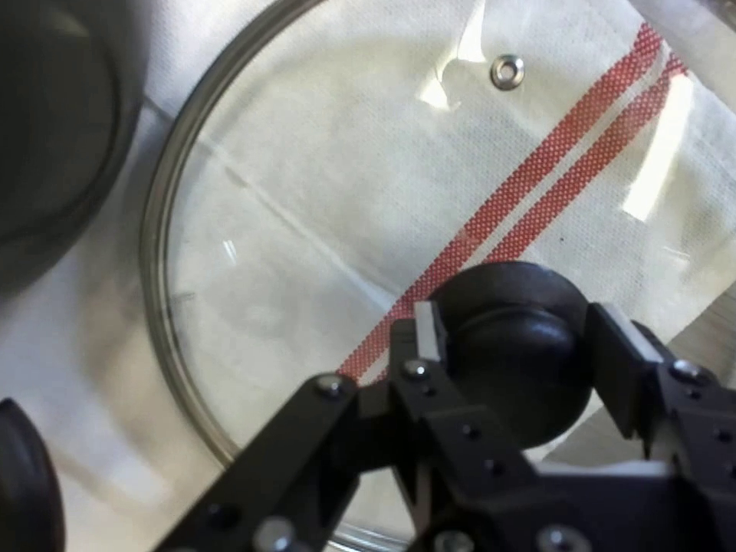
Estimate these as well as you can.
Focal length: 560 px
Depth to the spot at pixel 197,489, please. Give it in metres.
0.256
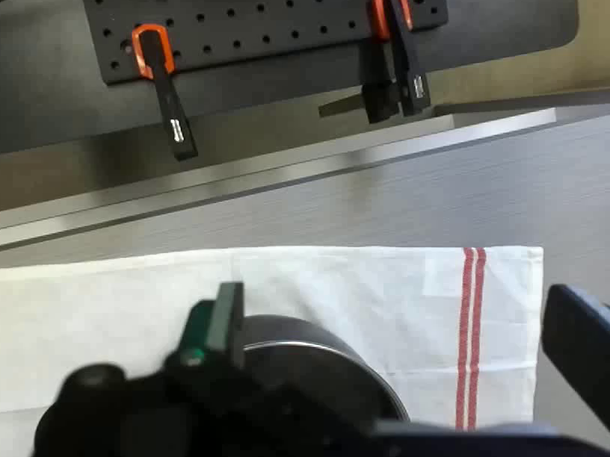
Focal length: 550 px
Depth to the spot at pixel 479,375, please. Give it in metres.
0.600
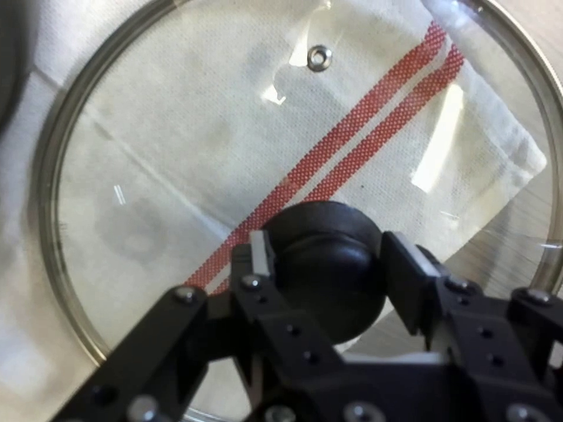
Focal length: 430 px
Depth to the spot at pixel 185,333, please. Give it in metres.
0.104
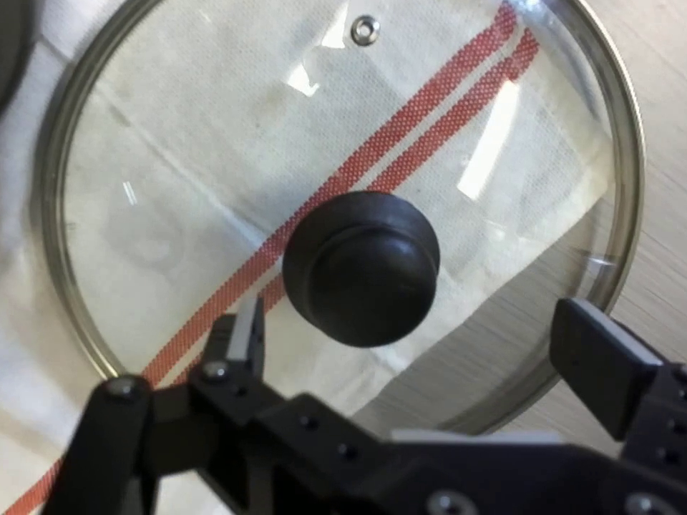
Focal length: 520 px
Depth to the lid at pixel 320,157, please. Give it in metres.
0.218
